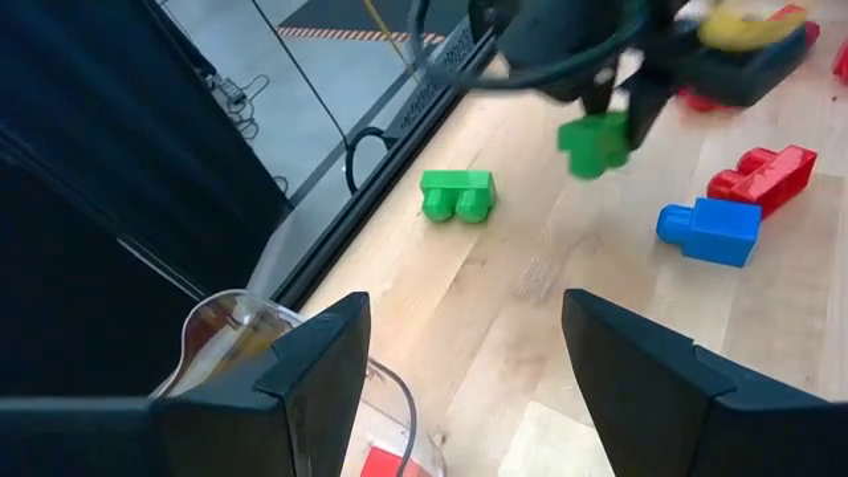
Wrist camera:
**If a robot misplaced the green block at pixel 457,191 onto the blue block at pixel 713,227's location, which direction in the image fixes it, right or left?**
Left.

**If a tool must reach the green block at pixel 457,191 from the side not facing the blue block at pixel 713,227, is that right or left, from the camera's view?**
Left.

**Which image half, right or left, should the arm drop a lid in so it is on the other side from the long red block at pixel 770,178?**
Left.

